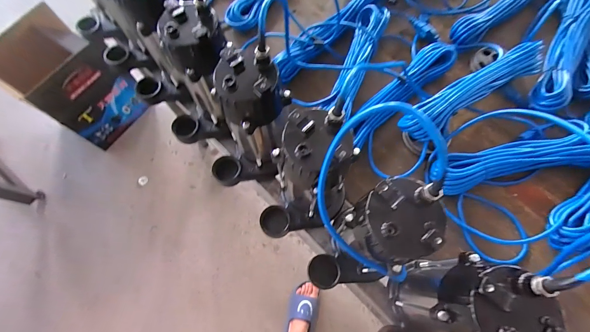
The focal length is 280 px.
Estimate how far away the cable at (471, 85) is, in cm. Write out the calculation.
Endpoints: (402, 131), (543, 46)
Actual size ≈ 32.4 cm
Size in pixels = √((543 − 402)² + (131 − 46)²) = 165 px
Depth = focal length × actual size / size in pixels = 280 × 32.4 / 165 = 55.0 cm
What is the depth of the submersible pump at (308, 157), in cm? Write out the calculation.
Endpoints: (337, 98), (304, 229)
Actual size ≈ 19.8 cm
Size in pixels = √((337 − 304)² + (229 − 98)²) = 135 px
Depth = focal length × actual size / size in pixels = 280 × 19.8 / 135 = 41.1 cm
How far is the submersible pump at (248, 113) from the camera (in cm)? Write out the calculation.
Endpoints: (231, 45), (231, 186)
Actual size ≈ 22.5 cm
Size in pixels = 186 − 45 = 141 px
Depth = focal length × actual size / size in pixels = 280 × 22.5 / 141 = 44.7 cm
